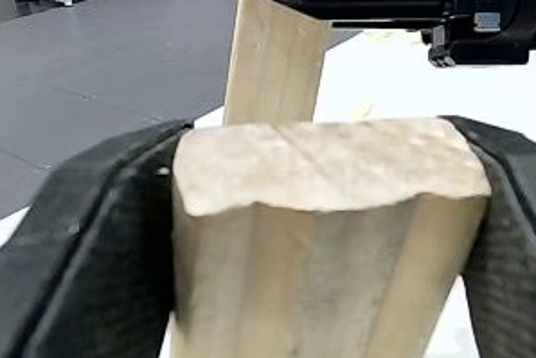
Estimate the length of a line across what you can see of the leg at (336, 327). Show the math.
Actual span ≈ 3.9 cm
Edges: (174, 321), (431, 331)
Apparent span = √((431 - 174)² + (331 - 321)²) = 257 px
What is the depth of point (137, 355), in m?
0.074
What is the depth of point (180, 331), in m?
0.081
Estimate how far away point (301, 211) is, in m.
0.067
